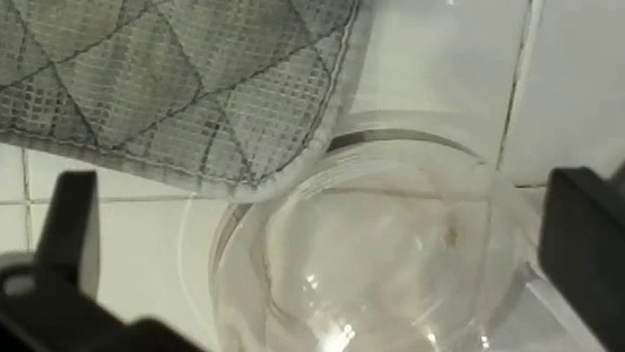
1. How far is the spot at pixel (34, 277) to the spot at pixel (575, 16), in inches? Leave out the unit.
12.8
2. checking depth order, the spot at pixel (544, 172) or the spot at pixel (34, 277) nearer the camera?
spot at pixel (34, 277)
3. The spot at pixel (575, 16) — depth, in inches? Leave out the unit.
15.3
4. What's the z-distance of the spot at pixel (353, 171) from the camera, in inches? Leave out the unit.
15.0
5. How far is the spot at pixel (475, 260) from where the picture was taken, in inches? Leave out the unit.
16.5
